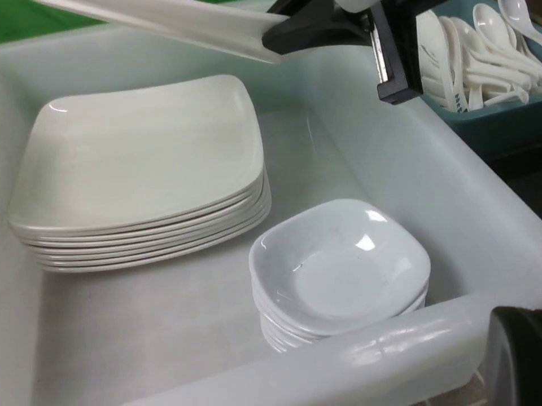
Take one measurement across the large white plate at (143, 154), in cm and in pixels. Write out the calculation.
True size ≈ 24.1 cm
Edge pixels: (18, 175), (261, 140)
Size in the image = √((261 - 18)² + (175 - 140)²) = 246 px
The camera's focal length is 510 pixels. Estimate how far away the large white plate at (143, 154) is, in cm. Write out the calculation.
Depth = focal length × true size / size in the image = 510 × 24.1 / 246 = 50.0 cm
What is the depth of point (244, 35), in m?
0.35
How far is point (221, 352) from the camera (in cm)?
42.8
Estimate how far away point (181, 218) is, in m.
0.46
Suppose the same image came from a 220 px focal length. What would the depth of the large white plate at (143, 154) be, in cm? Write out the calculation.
Depth = focal length × true size / size in the image = 220 × 24.1 / 246 = 21.6 cm
